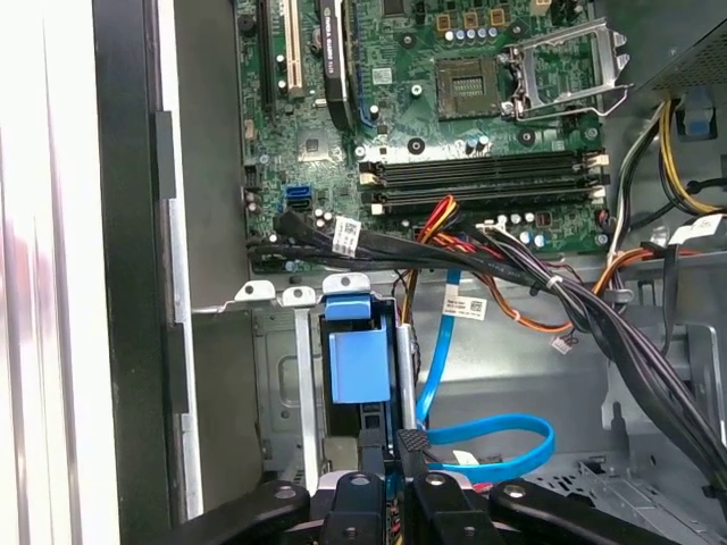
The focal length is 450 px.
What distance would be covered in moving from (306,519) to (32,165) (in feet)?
1.207

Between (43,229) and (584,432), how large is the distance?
1.400ft

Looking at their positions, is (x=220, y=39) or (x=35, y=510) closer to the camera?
(x=220, y=39)

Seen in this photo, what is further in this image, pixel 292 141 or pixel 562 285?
pixel 292 141

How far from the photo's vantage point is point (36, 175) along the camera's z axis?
34.3 centimetres

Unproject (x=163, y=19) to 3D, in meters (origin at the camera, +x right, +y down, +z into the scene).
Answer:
(-0.073, -0.095, 0.164)

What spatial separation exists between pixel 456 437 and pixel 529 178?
19.2cm

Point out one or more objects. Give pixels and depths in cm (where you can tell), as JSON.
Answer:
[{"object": "disk", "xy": [358, 363], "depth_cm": 16.7}, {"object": "flat cable", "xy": [484, 425]}, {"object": "motherboard", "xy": [454, 125], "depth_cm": 30.9}]

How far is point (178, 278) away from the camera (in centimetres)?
16.1

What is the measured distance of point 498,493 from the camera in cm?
10.8

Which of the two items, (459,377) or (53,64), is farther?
(53,64)

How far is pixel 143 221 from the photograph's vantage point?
0.155 m

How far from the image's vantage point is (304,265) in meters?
0.309

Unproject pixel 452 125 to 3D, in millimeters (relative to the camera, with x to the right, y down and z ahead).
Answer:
(63, -105, 309)

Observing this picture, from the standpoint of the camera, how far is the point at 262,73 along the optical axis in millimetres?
307

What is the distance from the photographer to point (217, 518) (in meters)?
0.097

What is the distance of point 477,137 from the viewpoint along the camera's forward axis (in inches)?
12.10

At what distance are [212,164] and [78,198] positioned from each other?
16.3 centimetres
